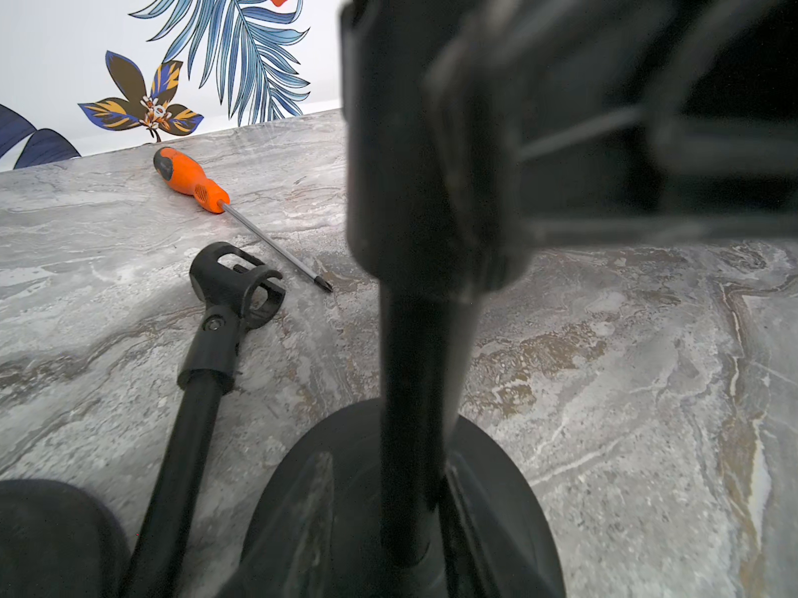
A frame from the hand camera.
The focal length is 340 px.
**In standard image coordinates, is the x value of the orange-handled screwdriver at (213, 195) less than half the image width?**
yes

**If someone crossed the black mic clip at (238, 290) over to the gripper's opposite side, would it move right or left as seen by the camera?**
right

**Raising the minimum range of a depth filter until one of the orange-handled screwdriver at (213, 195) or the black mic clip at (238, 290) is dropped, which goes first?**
the black mic clip

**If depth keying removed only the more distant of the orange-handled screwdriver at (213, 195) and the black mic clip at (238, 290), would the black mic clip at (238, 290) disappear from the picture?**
no

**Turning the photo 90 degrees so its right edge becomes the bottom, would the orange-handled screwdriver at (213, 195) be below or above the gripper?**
above

